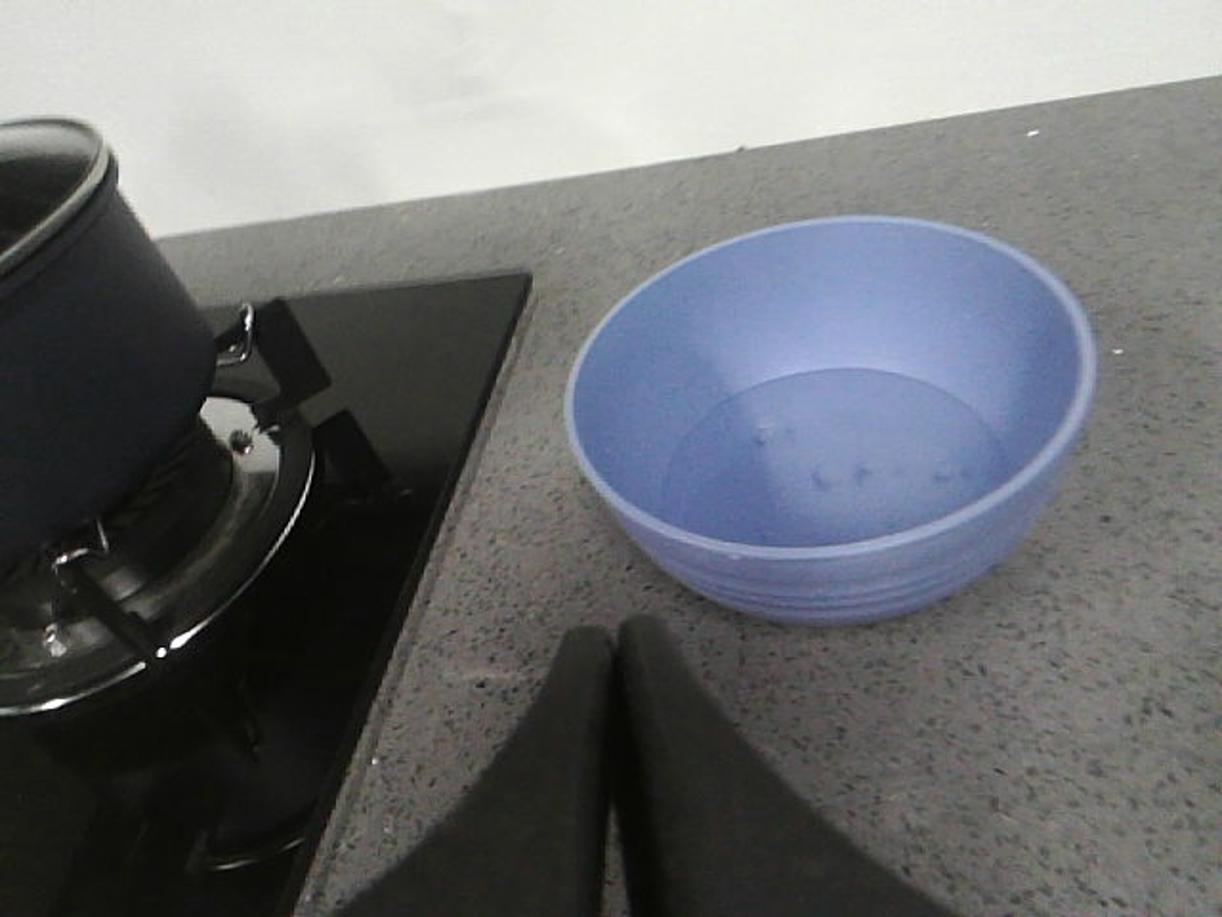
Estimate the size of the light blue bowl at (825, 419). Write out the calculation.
Actual size ≈ 13.8 cm
Edges: (566, 419), (1083, 419)
Apparent size = 1083 - 566 = 517 px
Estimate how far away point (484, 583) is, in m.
0.340
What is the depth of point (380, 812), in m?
0.284
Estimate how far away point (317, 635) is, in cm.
33.5
